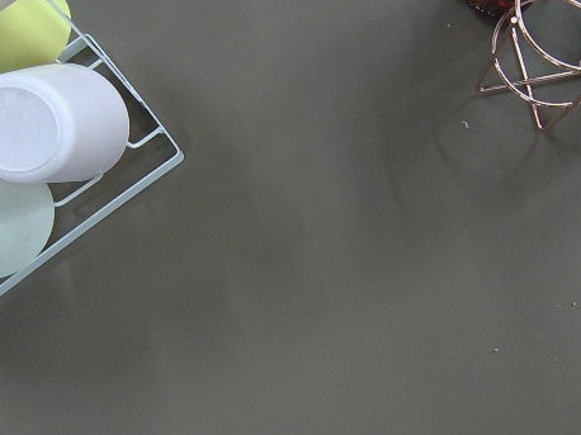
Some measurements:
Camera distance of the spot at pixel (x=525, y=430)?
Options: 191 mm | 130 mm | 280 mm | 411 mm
411 mm
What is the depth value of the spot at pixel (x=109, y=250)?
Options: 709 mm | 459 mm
459 mm
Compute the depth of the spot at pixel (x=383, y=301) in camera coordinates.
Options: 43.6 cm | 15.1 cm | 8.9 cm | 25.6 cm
43.6 cm
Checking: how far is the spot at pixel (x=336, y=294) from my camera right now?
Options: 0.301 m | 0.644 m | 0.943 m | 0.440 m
0.440 m
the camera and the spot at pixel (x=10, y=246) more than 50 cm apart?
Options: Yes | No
No
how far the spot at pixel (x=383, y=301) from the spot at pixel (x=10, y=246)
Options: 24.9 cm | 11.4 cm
24.9 cm
